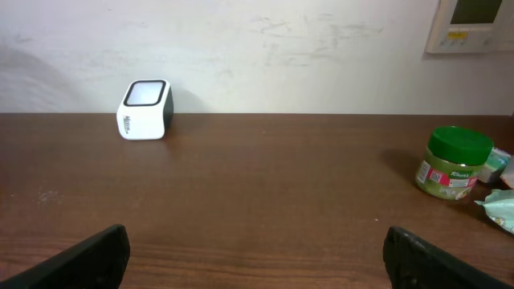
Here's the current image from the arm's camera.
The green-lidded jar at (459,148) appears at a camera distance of 32 cm.
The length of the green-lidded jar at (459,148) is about 10 cm.
